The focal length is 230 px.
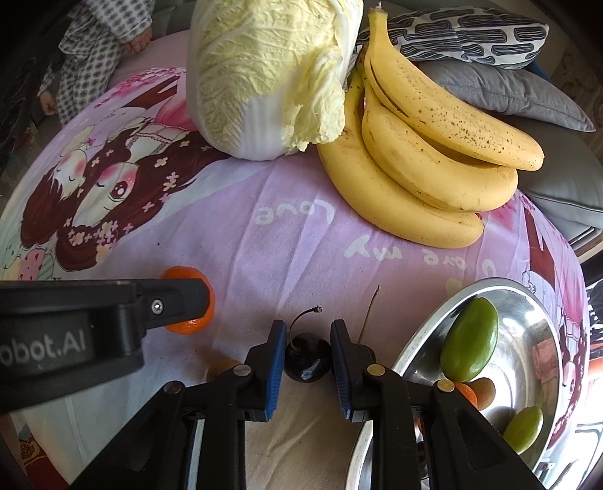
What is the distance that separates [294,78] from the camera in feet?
0.303

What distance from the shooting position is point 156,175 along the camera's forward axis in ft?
0.544

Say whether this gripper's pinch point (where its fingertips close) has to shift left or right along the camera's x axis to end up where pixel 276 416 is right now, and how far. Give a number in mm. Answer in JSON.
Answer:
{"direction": "left", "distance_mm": 18}

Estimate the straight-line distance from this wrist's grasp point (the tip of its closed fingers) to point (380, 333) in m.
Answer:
0.047

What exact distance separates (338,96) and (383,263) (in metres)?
0.112

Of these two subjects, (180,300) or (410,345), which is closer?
(180,300)

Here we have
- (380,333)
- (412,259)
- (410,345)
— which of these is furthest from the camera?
(412,259)

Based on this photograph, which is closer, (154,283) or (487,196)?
(154,283)

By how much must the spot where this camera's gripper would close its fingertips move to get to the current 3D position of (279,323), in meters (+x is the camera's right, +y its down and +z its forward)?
(-0.014, -0.007, -0.015)

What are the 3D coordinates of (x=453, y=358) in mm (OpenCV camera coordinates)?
(92, 58, 114)

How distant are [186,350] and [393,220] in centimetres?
16.3

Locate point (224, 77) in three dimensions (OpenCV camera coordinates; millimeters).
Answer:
(-44, -102, 89)

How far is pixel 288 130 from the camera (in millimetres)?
135

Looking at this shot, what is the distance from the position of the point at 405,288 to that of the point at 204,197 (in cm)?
16.3

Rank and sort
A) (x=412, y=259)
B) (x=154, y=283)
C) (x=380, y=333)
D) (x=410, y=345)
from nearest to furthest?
(x=154, y=283), (x=410, y=345), (x=380, y=333), (x=412, y=259)

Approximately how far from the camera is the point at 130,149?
174 mm

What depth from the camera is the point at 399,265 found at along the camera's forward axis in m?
0.159

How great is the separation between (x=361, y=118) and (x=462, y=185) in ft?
0.275

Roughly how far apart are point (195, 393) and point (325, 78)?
0.139m

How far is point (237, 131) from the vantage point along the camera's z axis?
0.132m

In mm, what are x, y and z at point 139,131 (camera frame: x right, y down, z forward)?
(-192, -154, 181)

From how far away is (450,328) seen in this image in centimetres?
12.6

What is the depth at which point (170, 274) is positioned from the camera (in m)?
0.109

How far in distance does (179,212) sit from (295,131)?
4.17 inches

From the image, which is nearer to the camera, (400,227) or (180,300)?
(180,300)

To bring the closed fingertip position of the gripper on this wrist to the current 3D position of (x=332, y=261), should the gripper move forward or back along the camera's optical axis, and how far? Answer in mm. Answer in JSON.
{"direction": "forward", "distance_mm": 23}

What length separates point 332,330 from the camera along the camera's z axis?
112mm
